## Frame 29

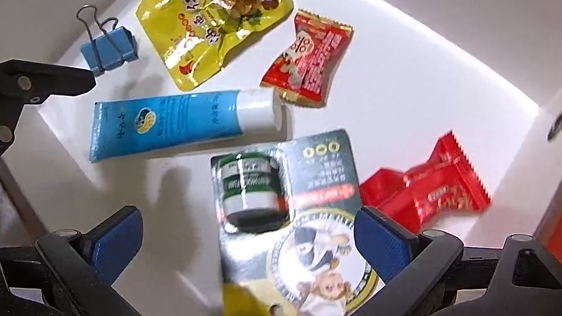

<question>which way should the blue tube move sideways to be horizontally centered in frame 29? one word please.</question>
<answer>right</answer>
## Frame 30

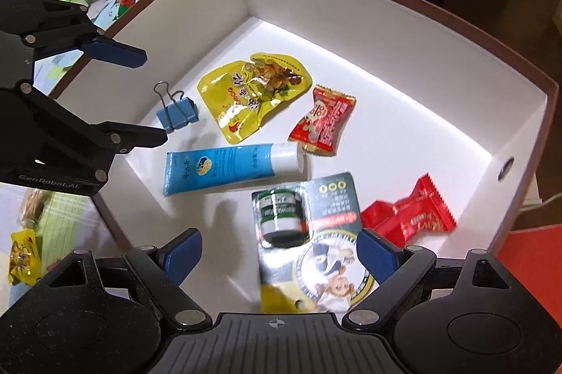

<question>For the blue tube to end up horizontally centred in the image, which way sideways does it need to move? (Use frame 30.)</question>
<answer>right</answer>
